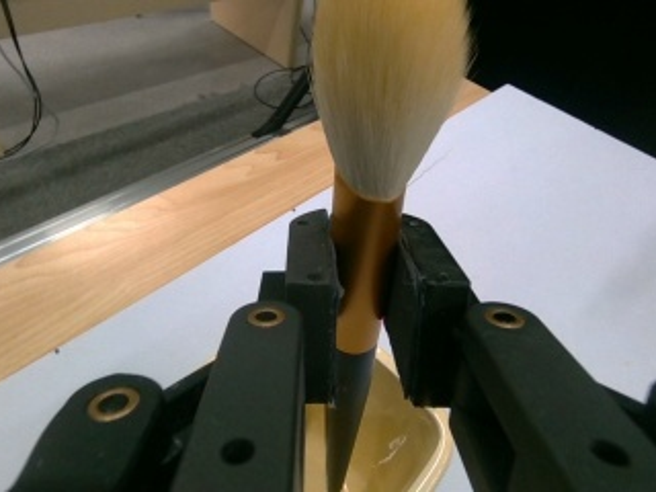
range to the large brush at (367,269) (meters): 0.095
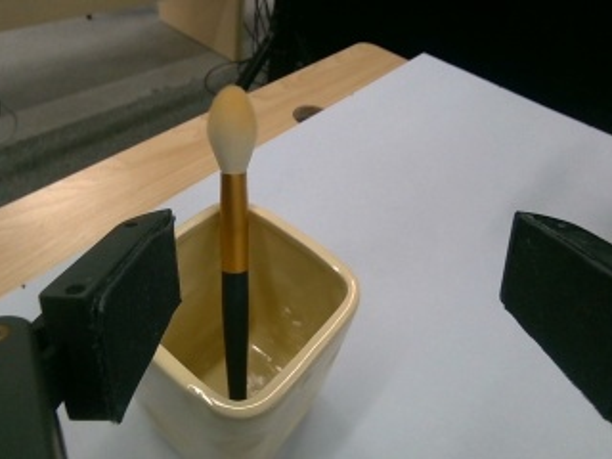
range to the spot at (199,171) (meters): 0.410
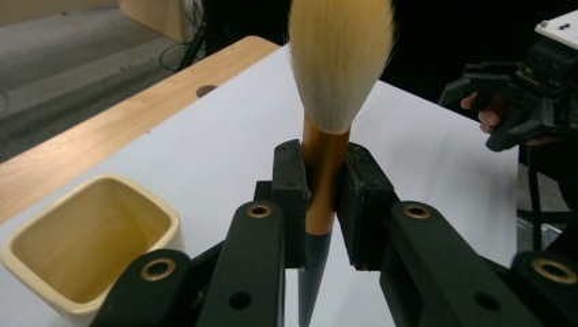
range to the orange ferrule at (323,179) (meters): 0.095
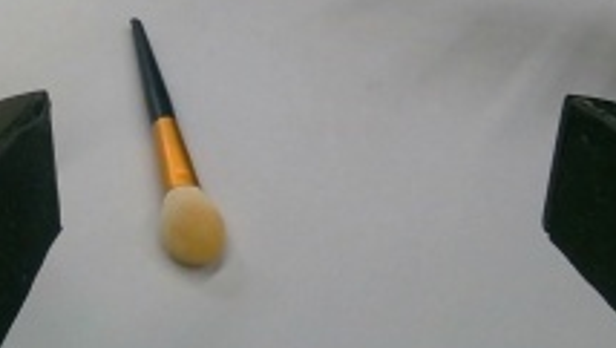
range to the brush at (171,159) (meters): 0.270
